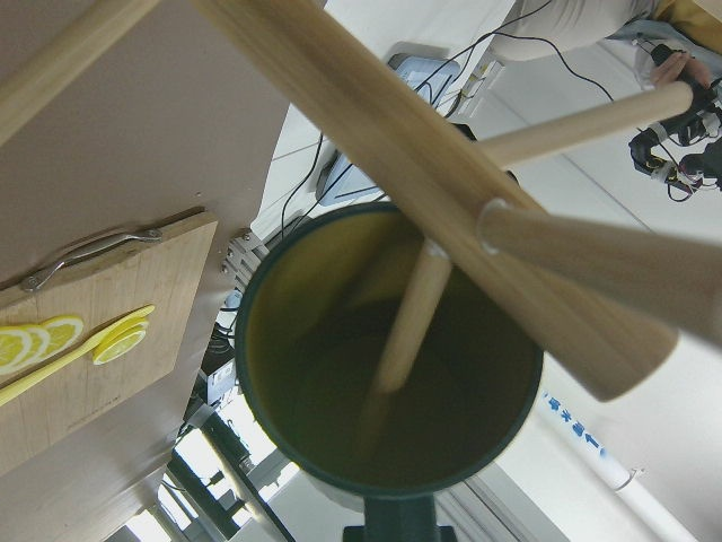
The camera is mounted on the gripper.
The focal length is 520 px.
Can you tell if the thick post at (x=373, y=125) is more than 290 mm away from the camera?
no

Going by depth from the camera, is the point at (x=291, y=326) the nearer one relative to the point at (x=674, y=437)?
yes

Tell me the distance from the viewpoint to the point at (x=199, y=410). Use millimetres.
about 1316 mm

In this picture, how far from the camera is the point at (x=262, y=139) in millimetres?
about 495 mm

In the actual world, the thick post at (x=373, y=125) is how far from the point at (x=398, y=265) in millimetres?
about 54 mm

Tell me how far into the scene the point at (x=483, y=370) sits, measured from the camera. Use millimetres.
about 165 mm

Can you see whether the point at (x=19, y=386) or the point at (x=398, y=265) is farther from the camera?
the point at (x=19, y=386)

